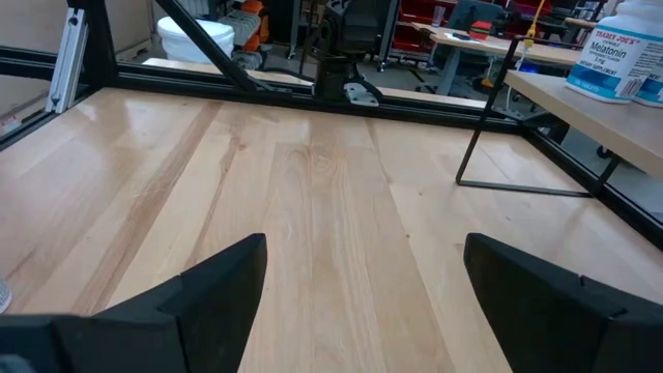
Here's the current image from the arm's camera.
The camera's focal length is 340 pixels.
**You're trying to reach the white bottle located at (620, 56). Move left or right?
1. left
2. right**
2

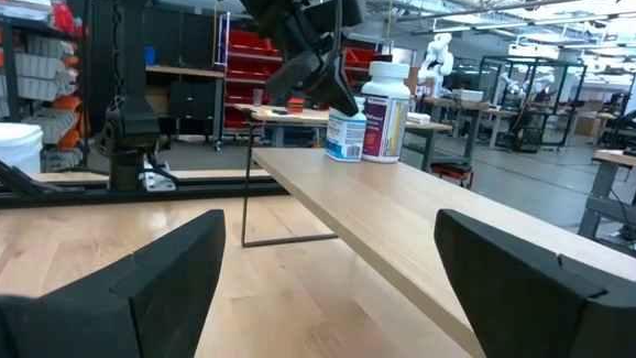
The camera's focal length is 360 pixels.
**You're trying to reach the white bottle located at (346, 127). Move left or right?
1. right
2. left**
1

